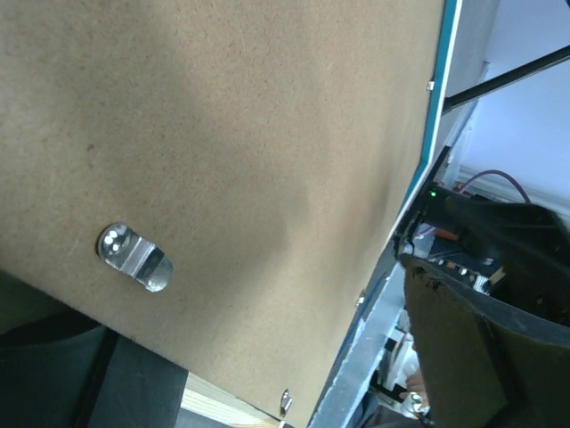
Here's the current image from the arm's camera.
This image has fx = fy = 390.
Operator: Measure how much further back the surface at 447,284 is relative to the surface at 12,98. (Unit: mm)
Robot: Depth difference is 46mm.
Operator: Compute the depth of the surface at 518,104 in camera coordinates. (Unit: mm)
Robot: About 714mm.
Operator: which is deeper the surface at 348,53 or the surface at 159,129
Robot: The surface at 348,53 is further away.
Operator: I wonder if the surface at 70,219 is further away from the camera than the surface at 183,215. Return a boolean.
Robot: false
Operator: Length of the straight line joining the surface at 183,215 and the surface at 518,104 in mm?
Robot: 806mm
